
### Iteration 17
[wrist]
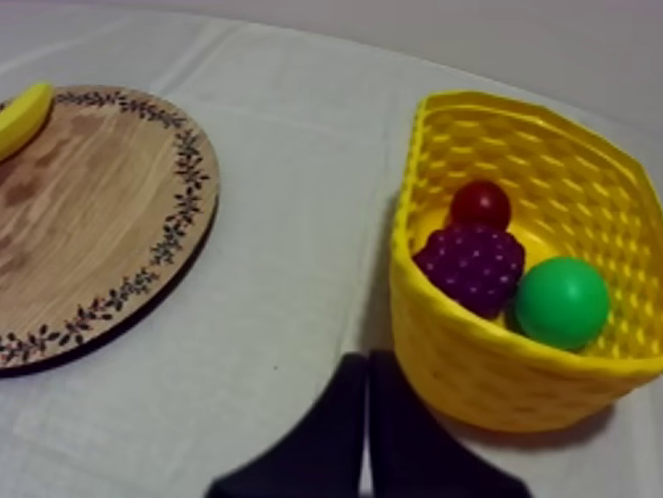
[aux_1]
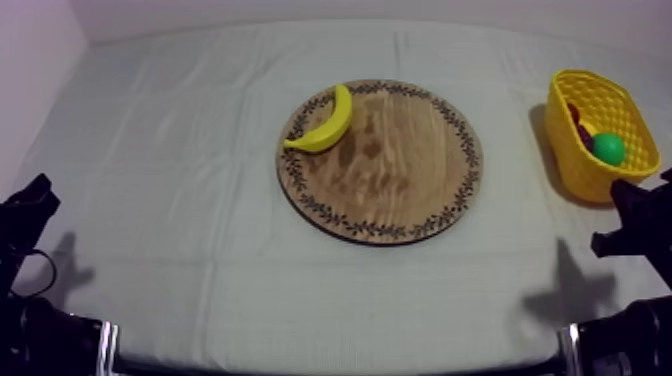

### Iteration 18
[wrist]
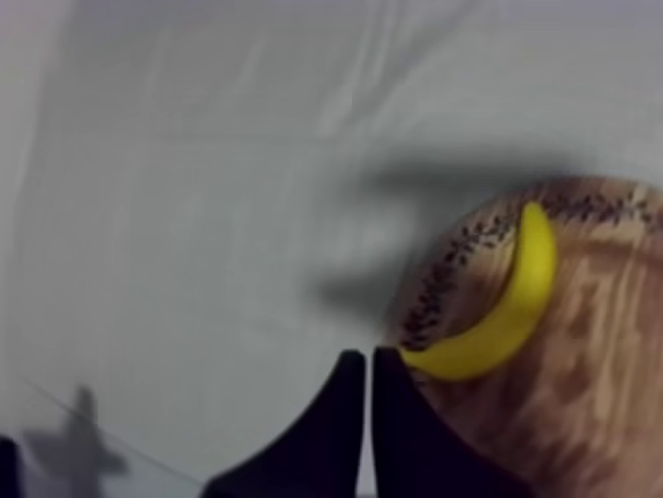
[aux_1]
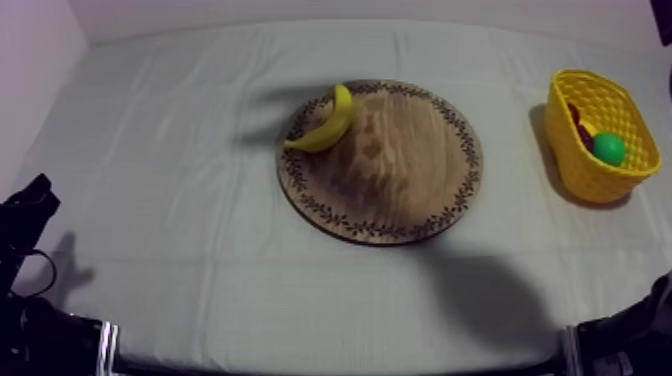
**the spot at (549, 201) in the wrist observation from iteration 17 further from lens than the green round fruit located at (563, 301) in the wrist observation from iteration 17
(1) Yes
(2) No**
(1)

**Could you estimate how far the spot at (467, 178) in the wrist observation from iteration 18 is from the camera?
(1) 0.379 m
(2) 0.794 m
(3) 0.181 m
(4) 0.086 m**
(1)

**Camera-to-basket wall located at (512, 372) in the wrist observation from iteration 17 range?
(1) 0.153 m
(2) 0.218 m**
(2)

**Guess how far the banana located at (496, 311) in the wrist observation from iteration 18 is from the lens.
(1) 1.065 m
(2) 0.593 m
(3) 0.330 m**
(3)

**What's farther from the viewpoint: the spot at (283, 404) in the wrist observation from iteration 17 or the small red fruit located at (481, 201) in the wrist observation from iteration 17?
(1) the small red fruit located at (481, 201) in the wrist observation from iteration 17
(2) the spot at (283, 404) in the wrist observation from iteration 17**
(1)

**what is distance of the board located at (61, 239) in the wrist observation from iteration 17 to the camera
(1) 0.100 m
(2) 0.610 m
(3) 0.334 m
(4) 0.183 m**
(3)

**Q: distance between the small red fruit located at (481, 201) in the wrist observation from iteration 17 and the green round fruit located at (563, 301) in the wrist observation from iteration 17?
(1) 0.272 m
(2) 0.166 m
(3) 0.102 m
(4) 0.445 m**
(3)

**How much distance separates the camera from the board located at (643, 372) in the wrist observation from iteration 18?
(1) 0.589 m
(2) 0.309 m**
(2)

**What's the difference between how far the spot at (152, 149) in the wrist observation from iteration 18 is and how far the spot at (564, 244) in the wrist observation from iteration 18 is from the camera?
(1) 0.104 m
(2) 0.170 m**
(2)

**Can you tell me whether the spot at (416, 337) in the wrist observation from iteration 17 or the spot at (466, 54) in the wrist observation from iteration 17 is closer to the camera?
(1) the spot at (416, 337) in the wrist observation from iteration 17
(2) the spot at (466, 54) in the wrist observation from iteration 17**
(1)

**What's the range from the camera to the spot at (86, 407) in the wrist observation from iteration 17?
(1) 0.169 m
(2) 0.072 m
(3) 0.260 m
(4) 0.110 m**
(3)

